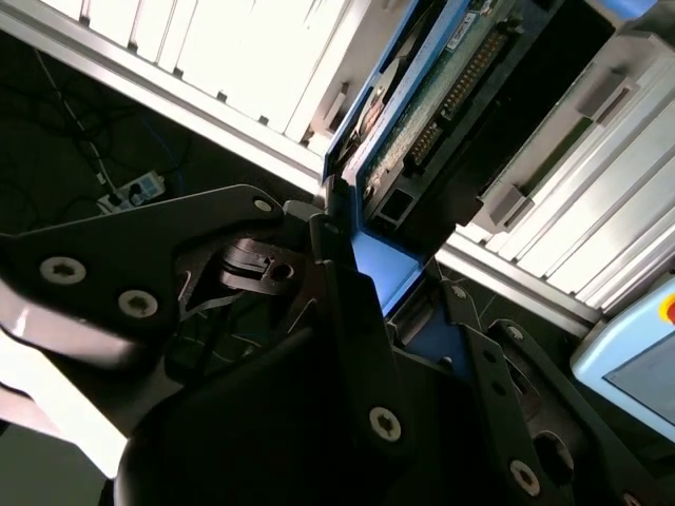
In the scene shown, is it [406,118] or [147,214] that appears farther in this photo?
[406,118]

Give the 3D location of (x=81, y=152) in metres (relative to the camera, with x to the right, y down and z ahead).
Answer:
(-0.778, -0.302, 1.263)

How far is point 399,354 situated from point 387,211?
0.172 feet

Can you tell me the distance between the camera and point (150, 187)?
4.272 feet

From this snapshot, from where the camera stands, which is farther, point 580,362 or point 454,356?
point 580,362

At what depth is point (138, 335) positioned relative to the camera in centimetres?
6.4

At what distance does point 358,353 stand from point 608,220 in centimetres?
41.0

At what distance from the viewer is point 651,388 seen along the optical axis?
45.2 cm

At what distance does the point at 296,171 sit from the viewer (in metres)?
0.386

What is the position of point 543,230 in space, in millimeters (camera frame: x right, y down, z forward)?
(201, -20, 403)

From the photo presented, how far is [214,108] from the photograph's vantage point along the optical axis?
0.361 metres

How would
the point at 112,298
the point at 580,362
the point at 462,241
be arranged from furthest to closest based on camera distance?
the point at 580,362 > the point at 462,241 > the point at 112,298

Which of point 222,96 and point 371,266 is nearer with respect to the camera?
point 371,266

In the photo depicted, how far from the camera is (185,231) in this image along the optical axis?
0.089 m

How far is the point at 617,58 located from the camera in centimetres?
31.1

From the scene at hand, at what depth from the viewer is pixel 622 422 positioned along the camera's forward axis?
1.744 metres

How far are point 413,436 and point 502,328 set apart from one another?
6.7 centimetres

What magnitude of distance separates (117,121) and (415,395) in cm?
137.2

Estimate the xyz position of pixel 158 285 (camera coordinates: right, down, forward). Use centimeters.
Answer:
(-3.1, 0.6, 7.3)

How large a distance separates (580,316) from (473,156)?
16.60 inches

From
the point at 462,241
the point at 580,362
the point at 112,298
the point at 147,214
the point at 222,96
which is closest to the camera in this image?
the point at 112,298

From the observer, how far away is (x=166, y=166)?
1276mm
